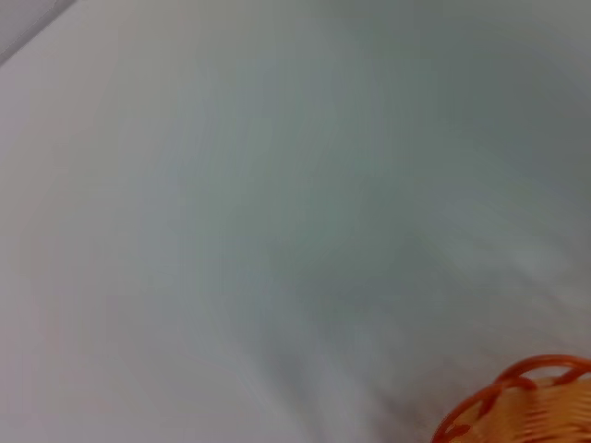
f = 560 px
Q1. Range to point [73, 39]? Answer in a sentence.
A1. It's roughly 27.8 centimeters from the lens.

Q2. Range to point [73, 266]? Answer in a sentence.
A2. It's roughly 24.7 centimeters from the lens.

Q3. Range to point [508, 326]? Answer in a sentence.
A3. It's roughly 23.0 centimeters from the lens.

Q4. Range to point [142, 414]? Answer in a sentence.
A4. It's roughly 22.8 centimeters from the lens.

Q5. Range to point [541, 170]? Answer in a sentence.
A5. It's roughly 24.7 centimeters from the lens.

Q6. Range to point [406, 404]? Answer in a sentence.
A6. It's roughly 22.4 centimeters from the lens.

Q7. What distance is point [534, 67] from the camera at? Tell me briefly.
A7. About 26.1 centimeters.

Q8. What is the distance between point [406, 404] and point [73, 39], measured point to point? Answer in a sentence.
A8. It's about 22.9 centimeters.

